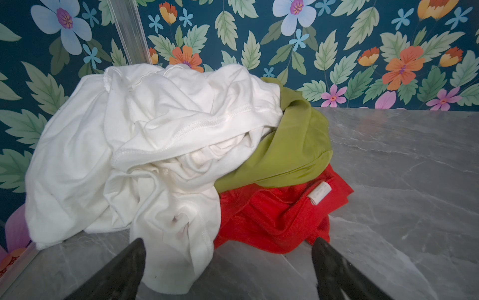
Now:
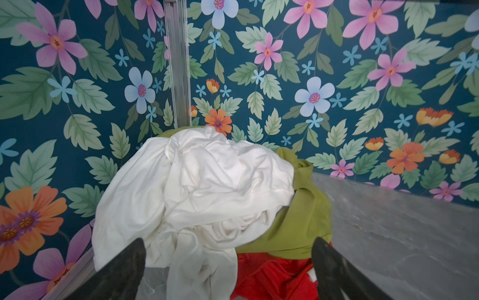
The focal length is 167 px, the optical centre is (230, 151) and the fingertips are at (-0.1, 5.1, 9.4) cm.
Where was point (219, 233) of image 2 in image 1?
[190, 169]
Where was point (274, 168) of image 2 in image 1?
[255, 87]
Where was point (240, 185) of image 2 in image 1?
[212, 111]
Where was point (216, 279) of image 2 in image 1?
[195, 228]
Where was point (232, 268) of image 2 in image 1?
[215, 210]
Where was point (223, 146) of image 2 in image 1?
[185, 71]
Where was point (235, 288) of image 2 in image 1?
[219, 232]
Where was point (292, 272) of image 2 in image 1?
[290, 201]
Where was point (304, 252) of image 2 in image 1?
[302, 175]
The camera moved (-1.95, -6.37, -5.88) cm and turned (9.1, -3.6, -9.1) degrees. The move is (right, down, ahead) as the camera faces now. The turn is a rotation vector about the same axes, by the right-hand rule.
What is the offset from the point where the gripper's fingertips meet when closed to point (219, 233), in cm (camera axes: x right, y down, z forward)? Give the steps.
Match in image 1: (190, 169)
Lens distortion: small, but non-square pixels can throw off triangulation
Depth by eye ≈ 20.9 cm
Right of the camera ≈ -1.3 cm
Down from the camera ≈ 9.5 cm
Offset = (right, down, depth) − fingertips = (-1.3, 9.5, 20.9) − (-0.1, 5.1, 9.4) = (-1.2, 4.4, 11.5) cm
If I closed now, would that point be between the fingertips? no
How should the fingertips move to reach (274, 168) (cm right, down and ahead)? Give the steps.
Match in image 1: (255, 87)
Lens distortion: small, but non-square pixels can throw off triangulation
Depth by eye ≈ 29.6 cm
Right of the camera ≈ 7.8 cm
Down from the camera ≈ 2.8 cm
Offset = (right, down, depth) − fingertips = (7.8, 2.8, 29.6) − (-0.1, 5.1, 9.4) = (7.9, -2.3, 20.2) cm
If I closed now, would that point be between the fingertips? no
